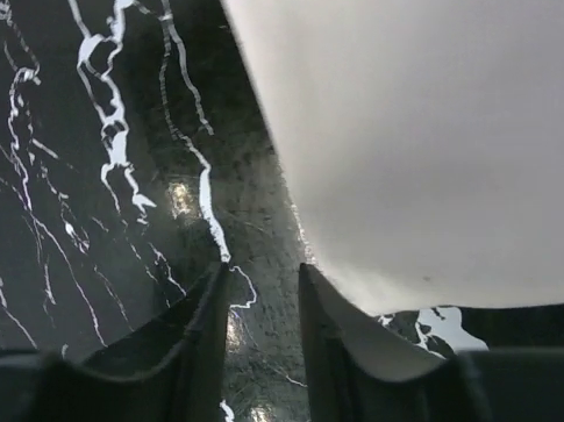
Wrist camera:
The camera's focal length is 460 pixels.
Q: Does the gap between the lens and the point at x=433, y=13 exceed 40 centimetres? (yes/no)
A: No
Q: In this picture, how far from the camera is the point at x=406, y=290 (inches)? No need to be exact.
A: 7
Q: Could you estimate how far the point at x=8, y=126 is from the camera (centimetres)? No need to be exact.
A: 23
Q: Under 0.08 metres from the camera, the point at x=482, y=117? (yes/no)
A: No
